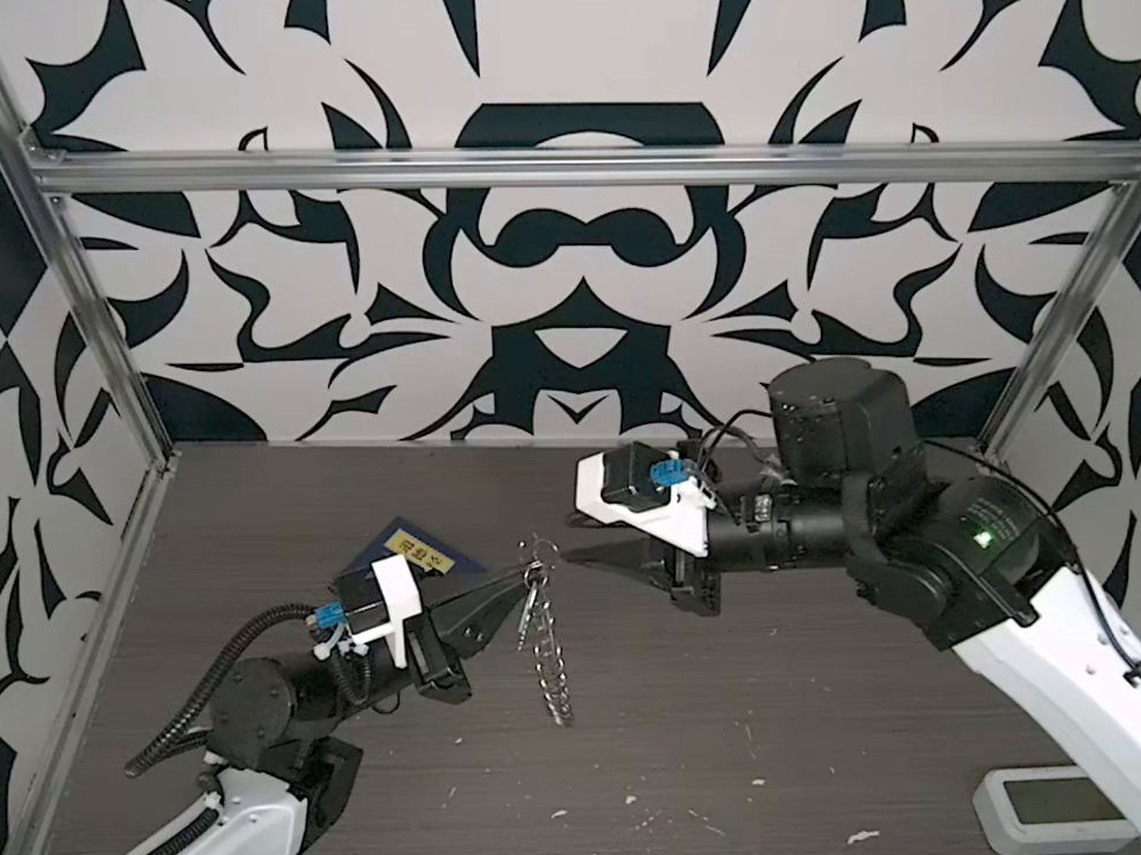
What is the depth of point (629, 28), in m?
0.86
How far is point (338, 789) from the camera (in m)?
0.62
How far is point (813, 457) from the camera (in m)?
0.48
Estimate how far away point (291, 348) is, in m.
1.14
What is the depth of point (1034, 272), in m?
1.07
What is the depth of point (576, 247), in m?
1.04
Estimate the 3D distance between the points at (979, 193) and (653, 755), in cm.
72.9
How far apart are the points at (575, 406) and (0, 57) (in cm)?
74.0
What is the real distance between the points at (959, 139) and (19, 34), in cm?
96.2
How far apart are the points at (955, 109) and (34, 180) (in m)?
0.97
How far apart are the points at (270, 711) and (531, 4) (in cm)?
69.4
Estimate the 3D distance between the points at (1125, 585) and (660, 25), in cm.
79.7
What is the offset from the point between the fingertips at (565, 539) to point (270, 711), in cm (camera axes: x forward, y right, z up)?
-5.7, -18.3, -10.6
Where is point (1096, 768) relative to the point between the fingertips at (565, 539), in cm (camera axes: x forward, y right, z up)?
-15.8, 26.2, -11.5
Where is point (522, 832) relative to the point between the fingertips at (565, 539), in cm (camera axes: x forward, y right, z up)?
29.5, -3.6, -29.9
